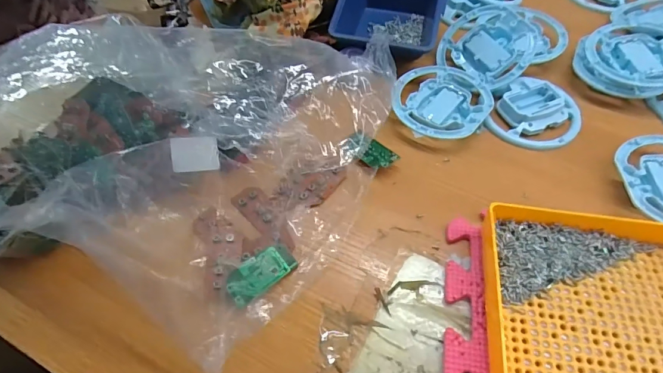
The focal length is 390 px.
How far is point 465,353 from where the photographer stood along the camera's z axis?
0.934 feet

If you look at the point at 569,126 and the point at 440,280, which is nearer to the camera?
the point at 440,280

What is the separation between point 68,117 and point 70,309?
0.18 metres

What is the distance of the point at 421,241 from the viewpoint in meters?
0.35

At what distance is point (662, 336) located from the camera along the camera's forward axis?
27.7 cm

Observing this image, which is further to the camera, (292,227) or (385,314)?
(292,227)

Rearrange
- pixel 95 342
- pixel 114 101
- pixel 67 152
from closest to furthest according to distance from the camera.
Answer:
pixel 95 342
pixel 67 152
pixel 114 101

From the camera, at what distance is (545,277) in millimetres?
300

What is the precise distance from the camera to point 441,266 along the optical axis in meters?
0.33

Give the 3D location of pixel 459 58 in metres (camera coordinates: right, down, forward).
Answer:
(0.153, -0.152, 0.465)

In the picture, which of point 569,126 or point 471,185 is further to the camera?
point 569,126

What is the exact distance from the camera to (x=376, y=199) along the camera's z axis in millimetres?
371

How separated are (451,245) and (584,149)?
0.19 meters

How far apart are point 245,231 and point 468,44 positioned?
13.25 inches

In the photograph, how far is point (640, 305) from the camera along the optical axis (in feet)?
0.95

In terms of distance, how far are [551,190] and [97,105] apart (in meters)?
0.46

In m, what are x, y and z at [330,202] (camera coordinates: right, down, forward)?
(-0.001, 0.016, 0.369)

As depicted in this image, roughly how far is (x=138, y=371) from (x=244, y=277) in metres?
0.10

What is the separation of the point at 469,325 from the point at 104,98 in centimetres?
40.2

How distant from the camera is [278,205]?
36.7 centimetres

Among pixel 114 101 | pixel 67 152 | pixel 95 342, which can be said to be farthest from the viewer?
pixel 114 101

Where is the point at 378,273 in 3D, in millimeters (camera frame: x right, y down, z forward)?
(39, 73, 328)

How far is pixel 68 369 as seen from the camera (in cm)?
29.7
